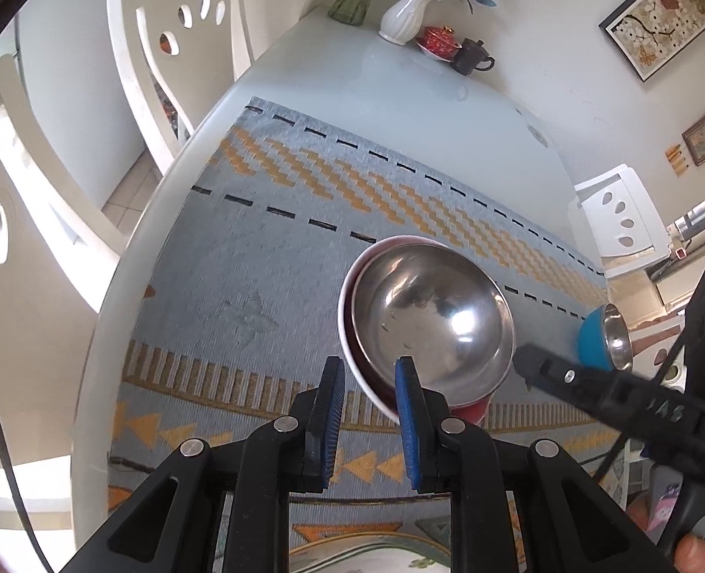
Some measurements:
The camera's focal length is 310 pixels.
How far from the camera would you say the spot at 215,489 is?
6.5 cm
Between the spot at 261,470 and the spot at 321,501, which is nearer the lens?
the spot at 261,470
I'm trying to tell which is farther from the camera, the spot at 263,347 or the spot at 579,424.
the spot at 579,424
What's the camera depth reading for the spot at 582,272?
46.0 cm
Between the spot at 263,347 and the spot at 579,424, what's the distance?
41.2 cm
How far is the spot at 267,111 from me, looking through this camera?
30.1 cm
How far is it from the spot at 215,489 over to the spot at 267,111?
35.1 cm
